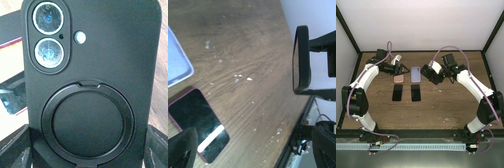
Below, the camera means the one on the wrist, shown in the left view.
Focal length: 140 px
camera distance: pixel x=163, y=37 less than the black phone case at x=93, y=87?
no
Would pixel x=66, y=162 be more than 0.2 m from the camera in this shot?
no
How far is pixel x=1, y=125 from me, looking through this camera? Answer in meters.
0.258 m
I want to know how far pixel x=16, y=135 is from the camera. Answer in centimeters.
7.2 cm
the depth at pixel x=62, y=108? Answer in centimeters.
7.7 cm
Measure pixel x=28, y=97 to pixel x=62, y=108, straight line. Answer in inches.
0.8 in
